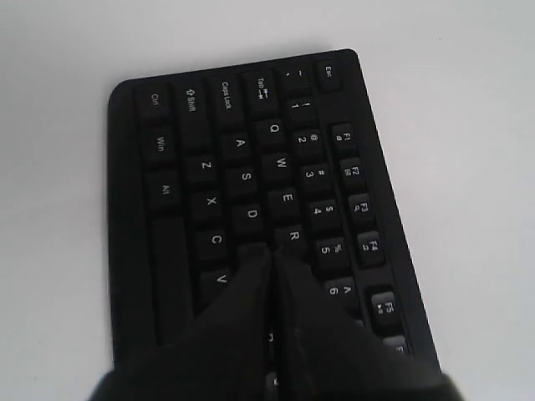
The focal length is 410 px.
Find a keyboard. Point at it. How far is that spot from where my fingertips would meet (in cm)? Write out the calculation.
Where the fingertips would meet: pixel (272, 299), depth ≈ 12.0 cm
Keyboard: pixel (229, 158), depth ≈ 20.8 cm
Forward = object depth - fingertip depth = 20.8 - 12.0 = 8.8 cm
Right of the fingertips ≈ -2.0 cm
Down from the fingertips ≈ -4.7 cm
Straight-line distance = √(forward² + right² + down²) = √(8.8² + (-2.0)² + (-4.7)²) = 10.2 cm
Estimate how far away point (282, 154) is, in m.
0.210
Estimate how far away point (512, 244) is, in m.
0.227
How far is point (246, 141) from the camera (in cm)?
21.1
